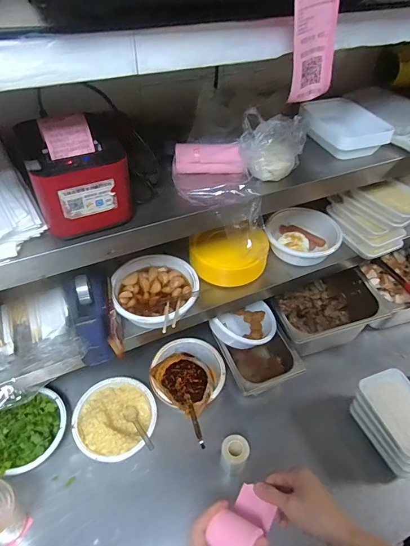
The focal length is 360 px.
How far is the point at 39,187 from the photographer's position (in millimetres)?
446

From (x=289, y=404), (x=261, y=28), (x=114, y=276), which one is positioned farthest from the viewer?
(x=289, y=404)

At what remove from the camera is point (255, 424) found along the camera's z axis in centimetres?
84.3

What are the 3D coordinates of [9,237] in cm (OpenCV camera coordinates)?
(-25.2, -4.5, 46.9)

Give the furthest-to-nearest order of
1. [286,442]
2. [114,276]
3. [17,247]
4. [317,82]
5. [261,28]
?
[286,442] > [114,276] > [17,247] > [317,82] > [261,28]

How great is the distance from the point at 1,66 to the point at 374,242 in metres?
0.762

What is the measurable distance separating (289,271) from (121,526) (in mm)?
614

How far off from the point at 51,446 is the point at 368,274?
91.8 centimetres

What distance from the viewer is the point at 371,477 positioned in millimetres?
827

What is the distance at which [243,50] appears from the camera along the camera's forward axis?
409 mm

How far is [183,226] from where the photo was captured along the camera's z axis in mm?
555

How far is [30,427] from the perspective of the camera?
0.739 metres

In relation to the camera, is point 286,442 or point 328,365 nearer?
point 286,442

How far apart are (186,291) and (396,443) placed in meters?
0.514

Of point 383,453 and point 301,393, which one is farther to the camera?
point 301,393

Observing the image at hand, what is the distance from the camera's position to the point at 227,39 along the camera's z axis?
39.4 cm

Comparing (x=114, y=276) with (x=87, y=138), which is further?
(x=114, y=276)

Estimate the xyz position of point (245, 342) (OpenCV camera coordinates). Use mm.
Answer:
(90, 155, 812)

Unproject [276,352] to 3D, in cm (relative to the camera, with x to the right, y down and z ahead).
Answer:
(17.7, 19.6, 90.2)

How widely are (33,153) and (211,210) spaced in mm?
251

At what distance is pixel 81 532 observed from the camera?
2.223 ft

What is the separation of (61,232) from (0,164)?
18.6 centimetres

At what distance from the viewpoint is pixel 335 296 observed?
3.375 feet
